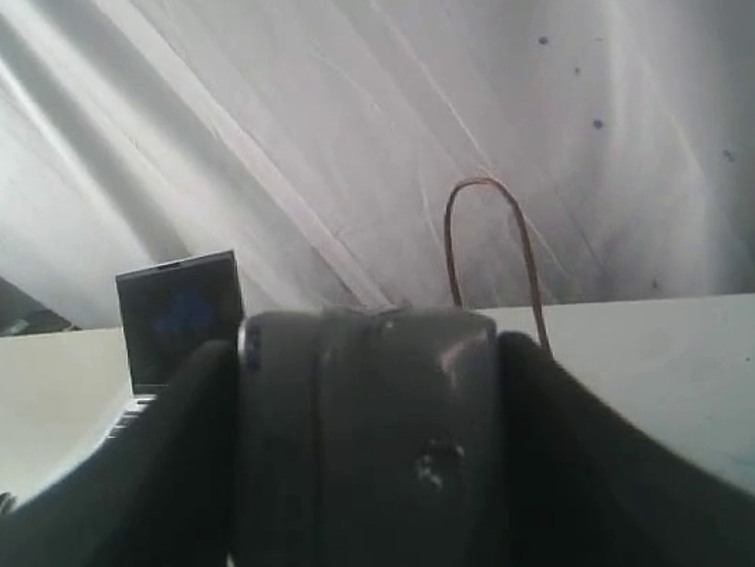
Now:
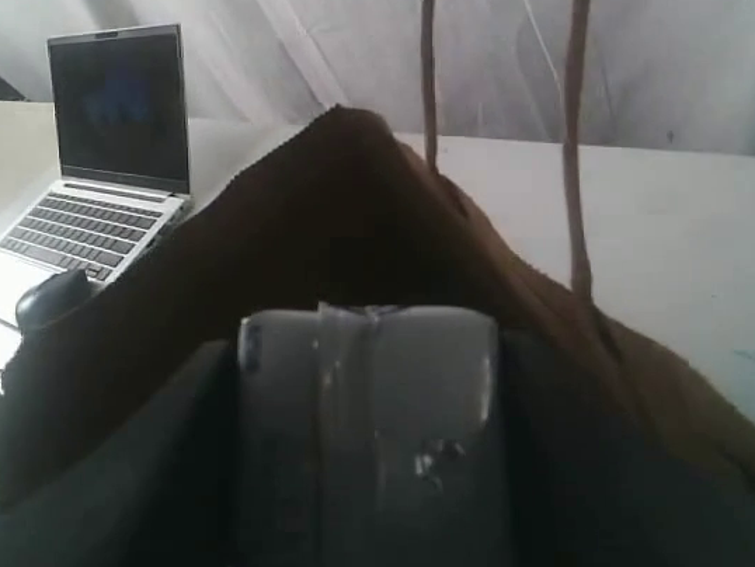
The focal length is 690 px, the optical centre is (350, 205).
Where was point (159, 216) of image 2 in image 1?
hidden
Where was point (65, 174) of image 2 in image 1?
[136, 393]
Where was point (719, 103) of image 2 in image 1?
[683, 252]
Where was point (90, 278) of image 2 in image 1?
hidden
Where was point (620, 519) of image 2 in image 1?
on the gripper
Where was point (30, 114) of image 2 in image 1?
[93, 341]
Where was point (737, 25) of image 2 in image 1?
[677, 194]
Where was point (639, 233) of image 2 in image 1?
[637, 372]
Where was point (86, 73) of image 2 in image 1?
[153, 301]
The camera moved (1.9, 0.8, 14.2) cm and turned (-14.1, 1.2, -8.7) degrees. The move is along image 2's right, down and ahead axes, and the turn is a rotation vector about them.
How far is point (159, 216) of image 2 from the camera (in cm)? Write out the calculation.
In image 1: hidden, so can't triangulate
Depth by eye ~ 78.4 cm
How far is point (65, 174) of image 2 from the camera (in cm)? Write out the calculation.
In image 1: (136, 393)
Lens distortion: small
Corrected for the turn = (136, 393) rotated by (14.1, -1.2, 8.7) degrees = (114, 186)
Parallax in x = 114 - 65 = 49 px
Pixels from centre = 114 - 350 = -236 px
Depth = (focal length * move right - pixels from centre * move ahead) / parallax = (690 * 1.9 - (-236) * 14.2) / 49 = (1311 - (-3351.2)) / 49 = 4662.2 / 49 = 95.1 cm
